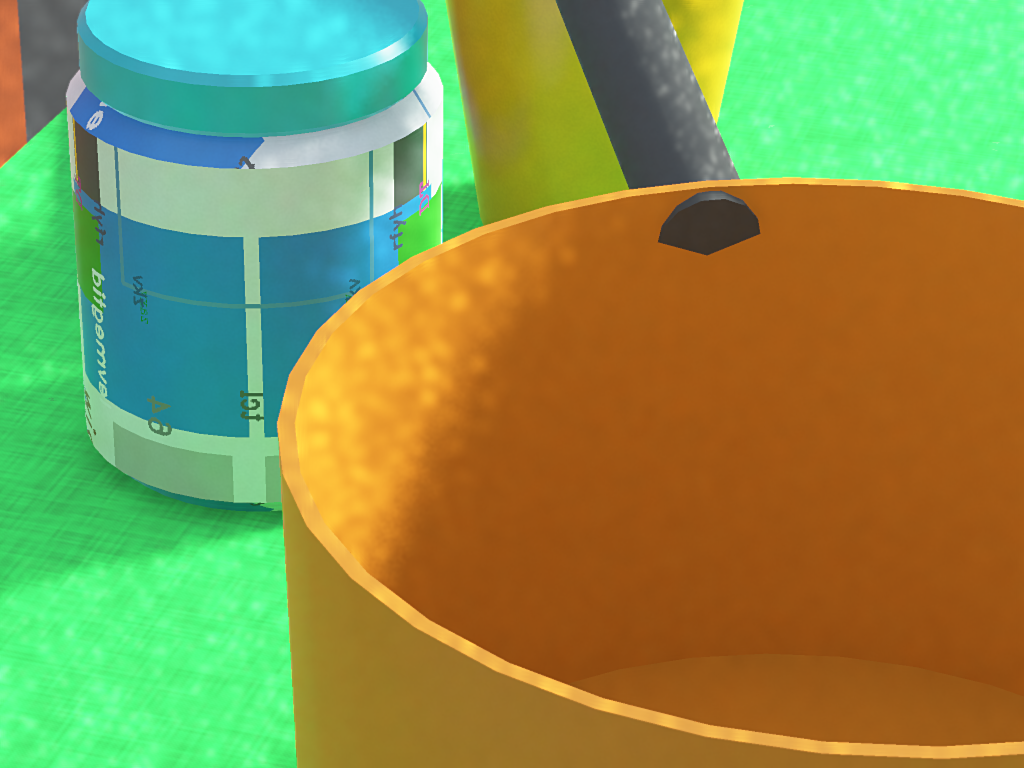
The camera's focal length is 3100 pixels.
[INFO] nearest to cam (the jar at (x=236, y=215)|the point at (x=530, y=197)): The jar at (x=236, y=215).
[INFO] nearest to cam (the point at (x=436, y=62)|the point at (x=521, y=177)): The point at (x=521, y=177).
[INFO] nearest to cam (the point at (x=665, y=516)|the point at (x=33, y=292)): The point at (x=665, y=516).
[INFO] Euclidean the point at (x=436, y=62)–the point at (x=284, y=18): 27 cm.
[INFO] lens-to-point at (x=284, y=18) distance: 71 cm.
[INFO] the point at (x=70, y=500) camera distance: 73 cm.
